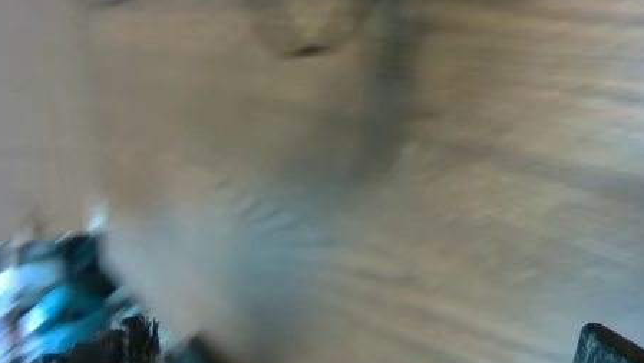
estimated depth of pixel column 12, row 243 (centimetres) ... 81.1
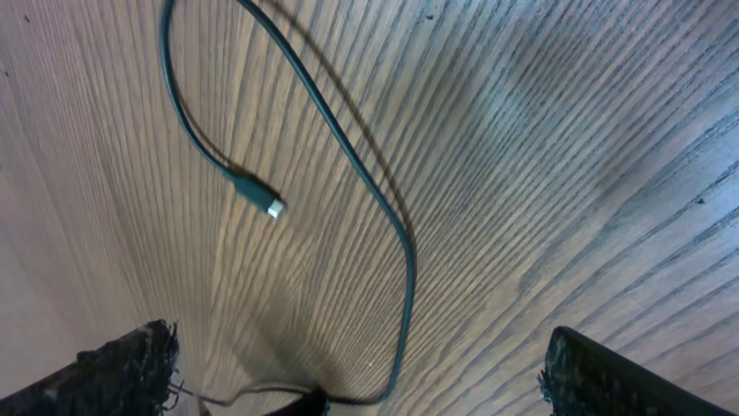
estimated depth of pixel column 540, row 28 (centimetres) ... 11.6
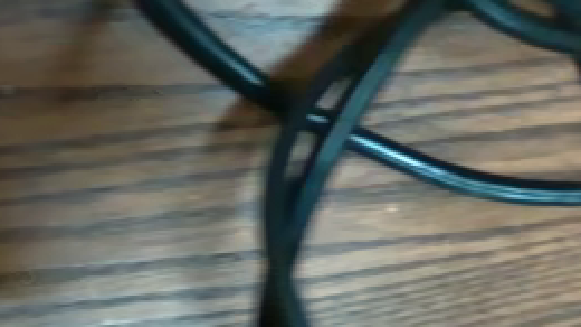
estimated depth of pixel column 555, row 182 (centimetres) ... 14.0
